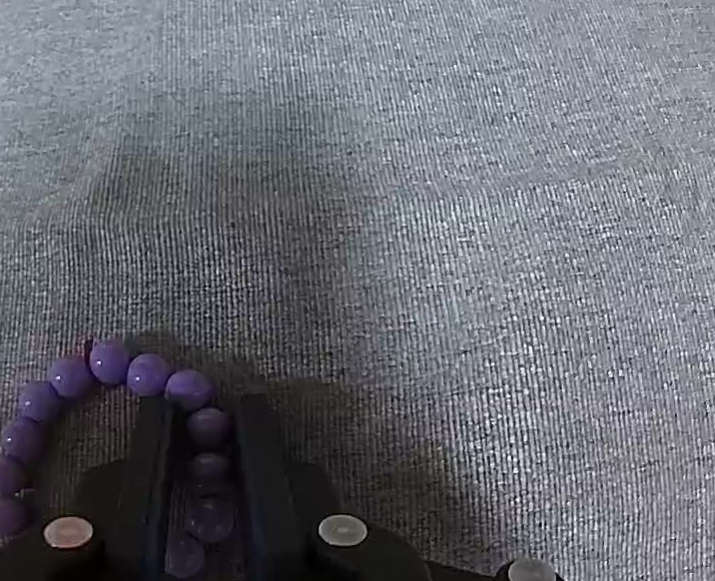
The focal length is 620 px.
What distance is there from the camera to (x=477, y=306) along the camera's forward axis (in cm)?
13.3

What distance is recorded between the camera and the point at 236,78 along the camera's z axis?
0.157 meters

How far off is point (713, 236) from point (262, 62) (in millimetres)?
128

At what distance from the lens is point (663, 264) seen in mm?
135

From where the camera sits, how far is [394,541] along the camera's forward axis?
0.082 m

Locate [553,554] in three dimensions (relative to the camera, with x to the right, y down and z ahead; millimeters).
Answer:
(43, 53, 114)

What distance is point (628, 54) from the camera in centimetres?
15.6

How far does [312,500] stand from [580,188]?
0.097 meters

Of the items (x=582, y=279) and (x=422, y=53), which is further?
(x=422, y=53)

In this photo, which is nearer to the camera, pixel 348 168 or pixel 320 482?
pixel 320 482

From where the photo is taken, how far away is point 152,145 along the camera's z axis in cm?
15.1

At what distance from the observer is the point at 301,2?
0.545 ft

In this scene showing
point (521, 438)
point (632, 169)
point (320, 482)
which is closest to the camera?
point (320, 482)

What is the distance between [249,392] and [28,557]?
66mm

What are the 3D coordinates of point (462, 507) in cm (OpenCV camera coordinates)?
(2.3, 4.3, 11.9)

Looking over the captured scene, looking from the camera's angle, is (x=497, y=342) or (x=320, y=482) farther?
(x=497, y=342)

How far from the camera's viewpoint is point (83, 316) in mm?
135

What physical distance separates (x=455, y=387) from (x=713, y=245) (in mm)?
76

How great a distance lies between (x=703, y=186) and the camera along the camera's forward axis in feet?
0.463

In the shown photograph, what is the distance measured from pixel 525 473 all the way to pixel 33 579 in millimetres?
94

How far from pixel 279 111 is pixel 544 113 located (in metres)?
0.070

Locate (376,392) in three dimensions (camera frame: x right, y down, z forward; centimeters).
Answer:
(0.4, 2.1, 12.8)

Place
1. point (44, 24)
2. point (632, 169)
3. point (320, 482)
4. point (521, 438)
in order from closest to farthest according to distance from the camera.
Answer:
point (320, 482), point (521, 438), point (632, 169), point (44, 24)
